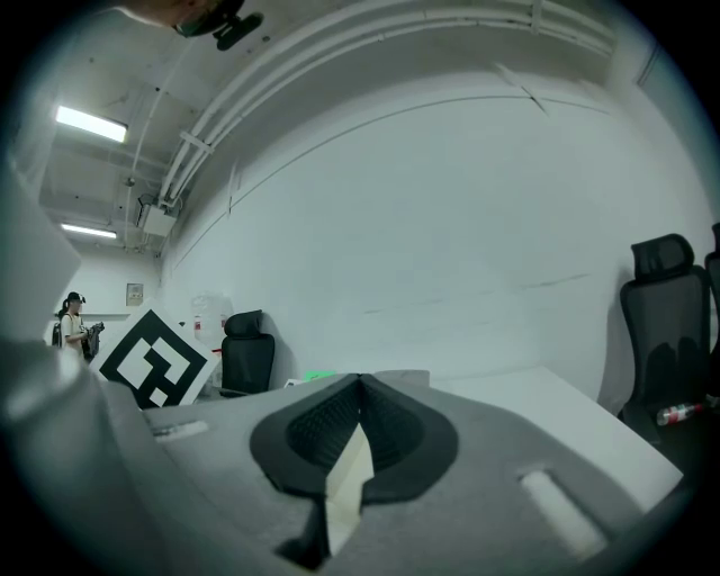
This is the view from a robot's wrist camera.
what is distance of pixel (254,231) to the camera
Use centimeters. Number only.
106.4
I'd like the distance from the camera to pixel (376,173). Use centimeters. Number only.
73.9
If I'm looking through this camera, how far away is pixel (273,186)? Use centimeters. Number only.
103.2
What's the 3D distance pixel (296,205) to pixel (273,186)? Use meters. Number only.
0.357
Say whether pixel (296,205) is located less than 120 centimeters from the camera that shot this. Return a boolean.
True
